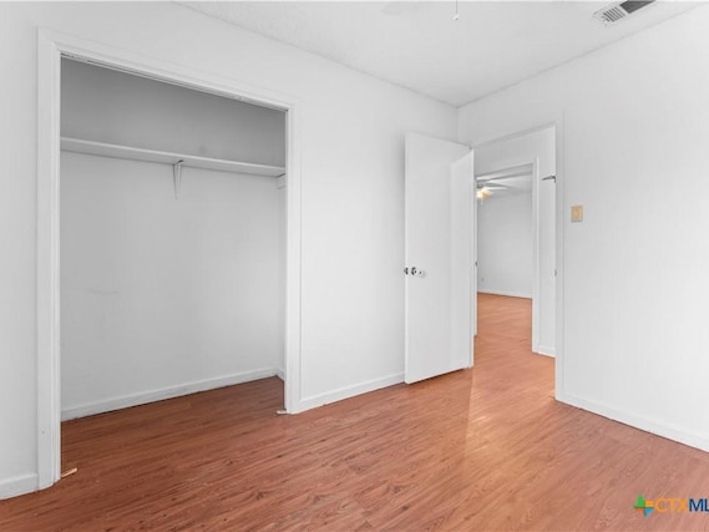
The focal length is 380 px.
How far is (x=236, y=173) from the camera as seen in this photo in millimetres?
3190

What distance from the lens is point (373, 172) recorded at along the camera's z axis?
3.10 metres

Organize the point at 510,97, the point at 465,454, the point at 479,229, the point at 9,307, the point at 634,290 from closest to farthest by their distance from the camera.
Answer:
the point at 9,307, the point at 465,454, the point at 634,290, the point at 510,97, the point at 479,229

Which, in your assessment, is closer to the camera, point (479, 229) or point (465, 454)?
point (465, 454)

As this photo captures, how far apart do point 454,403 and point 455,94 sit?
8.78ft

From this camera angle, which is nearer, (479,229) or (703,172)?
(703,172)

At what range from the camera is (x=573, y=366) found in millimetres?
2878

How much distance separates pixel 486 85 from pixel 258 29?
6.45ft

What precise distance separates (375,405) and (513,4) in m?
2.74

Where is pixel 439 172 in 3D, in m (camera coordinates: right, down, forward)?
(0.75, -0.84, 3.40)

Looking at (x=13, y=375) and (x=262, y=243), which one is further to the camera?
(x=262, y=243)

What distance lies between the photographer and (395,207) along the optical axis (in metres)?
3.26

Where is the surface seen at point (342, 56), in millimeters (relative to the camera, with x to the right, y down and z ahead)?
(-97, -1555, 2791)

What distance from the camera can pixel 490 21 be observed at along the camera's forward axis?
2.40 metres

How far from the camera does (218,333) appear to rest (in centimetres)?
314

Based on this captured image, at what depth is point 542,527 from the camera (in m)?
1.58

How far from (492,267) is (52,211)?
9848mm

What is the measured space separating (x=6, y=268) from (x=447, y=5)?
8.91ft

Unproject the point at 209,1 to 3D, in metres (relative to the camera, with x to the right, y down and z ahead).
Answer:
(-0.84, -1.53, 2.15)

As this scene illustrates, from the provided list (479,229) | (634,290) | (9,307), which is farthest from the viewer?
(479,229)

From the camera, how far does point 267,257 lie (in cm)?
340

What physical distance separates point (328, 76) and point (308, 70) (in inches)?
7.0

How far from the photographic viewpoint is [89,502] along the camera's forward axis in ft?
5.45
